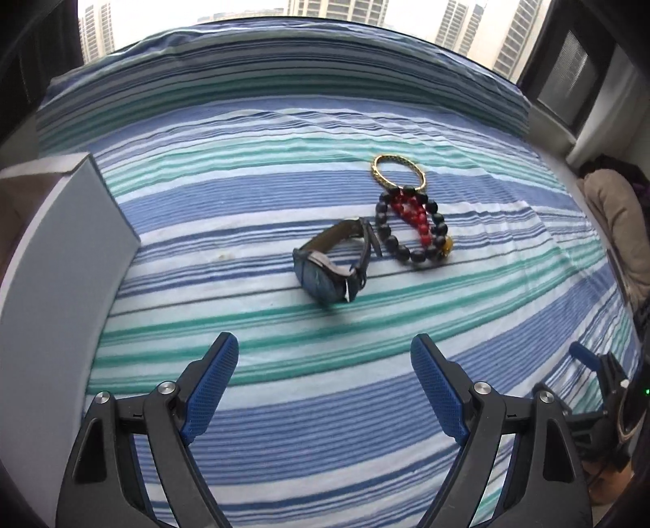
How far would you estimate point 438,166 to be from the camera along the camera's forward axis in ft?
0.94

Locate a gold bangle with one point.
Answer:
(399, 171)

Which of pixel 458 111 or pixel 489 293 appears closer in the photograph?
pixel 489 293

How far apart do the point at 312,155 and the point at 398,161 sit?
0.343 feet

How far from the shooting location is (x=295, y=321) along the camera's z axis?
0.17 meters

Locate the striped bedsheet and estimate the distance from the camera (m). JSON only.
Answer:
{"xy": [284, 390], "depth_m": 0.143}

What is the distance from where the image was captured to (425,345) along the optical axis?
100mm

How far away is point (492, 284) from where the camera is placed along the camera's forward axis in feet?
0.67

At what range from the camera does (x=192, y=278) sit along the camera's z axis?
0.17 metres

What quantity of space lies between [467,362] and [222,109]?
0.43m

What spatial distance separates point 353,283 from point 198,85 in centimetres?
39.7

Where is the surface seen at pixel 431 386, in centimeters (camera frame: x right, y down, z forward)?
(4.4, 4.7, 8.6)

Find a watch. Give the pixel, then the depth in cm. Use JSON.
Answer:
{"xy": [331, 266], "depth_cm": 14.6}

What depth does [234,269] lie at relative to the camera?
0.18 meters

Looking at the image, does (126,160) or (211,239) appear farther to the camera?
(126,160)

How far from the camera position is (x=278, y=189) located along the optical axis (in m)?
0.22

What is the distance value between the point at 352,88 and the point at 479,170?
0.850ft

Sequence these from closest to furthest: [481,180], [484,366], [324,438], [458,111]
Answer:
[324,438] → [484,366] → [481,180] → [458,111]

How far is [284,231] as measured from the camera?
20.1 centimetres

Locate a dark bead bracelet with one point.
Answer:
[410,230]

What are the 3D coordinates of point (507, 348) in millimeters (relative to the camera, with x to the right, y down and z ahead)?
(166, 72, 173)
